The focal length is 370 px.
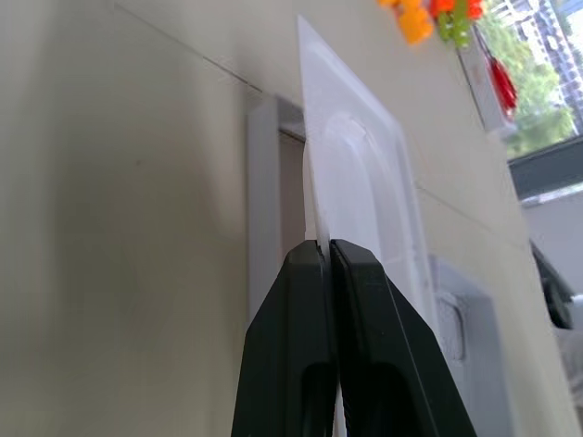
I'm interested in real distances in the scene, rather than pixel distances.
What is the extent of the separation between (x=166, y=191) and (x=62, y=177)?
0.03 metres

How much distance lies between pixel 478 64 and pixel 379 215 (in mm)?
464

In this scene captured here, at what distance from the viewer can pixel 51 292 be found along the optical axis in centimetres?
9.8

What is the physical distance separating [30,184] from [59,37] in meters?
0.05

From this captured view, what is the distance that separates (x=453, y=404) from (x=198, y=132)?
129 millimetres

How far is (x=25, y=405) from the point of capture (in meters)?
0.09

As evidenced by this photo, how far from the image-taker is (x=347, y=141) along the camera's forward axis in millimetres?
160

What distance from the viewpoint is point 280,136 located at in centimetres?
17.8

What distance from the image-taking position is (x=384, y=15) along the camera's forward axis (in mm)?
340

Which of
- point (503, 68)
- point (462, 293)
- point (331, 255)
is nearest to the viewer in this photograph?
point (331, 255)

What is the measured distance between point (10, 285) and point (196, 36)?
12.5 centimetres

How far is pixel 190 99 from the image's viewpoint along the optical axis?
150mm

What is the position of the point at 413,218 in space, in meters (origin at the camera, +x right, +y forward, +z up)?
(0.067, 0.199, 0.000)

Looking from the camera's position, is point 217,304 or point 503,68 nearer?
point 217,304

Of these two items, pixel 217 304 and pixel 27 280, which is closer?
pixel 27 280

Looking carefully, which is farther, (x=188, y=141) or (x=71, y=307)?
(x=188, y=141)

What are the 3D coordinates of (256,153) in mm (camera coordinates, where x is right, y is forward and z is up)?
(-16, 165, 30)

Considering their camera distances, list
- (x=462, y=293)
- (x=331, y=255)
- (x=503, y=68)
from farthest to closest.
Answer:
(x=503, y=68) → (x=462, y=293) → (x=331, y=255)

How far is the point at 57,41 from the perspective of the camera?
0.384 feet

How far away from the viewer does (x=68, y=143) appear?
0.365 ft

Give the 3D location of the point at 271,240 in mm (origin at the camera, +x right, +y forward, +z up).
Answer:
(-9, 156, -9)

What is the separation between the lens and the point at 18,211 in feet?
0.32

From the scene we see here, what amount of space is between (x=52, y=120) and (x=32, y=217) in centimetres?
3.1
